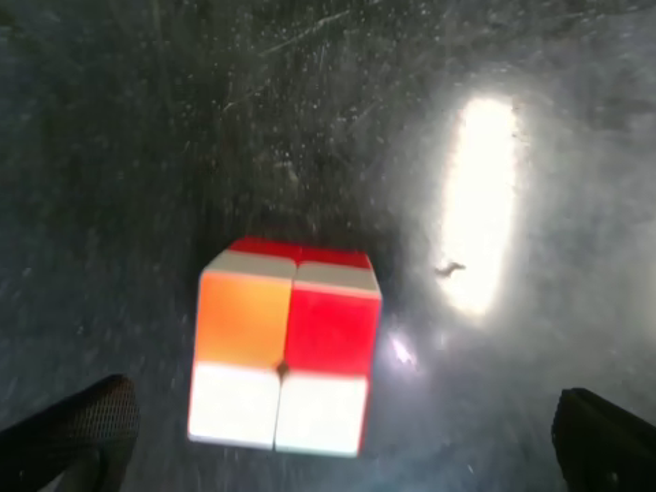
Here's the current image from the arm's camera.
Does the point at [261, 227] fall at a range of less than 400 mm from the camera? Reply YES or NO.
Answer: YES
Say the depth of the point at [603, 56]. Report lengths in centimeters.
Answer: The camera is separated from the point at [603, 56] by 15.7 cm.
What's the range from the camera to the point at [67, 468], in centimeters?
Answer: The point at [67, 468] lies at roughly 7.4 cm from the camera.
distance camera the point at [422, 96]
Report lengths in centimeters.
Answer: From the lens, the point at [422, 96] is about 15.9 cm away.
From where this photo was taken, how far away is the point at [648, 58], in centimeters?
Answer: From the viewpoint of this photo, the point at [648, 58] is 15.7 cm away.
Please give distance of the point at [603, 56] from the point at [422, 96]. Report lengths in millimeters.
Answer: The point at [603, 56] and the point at [422, 96] sit about 68 mm from each other.
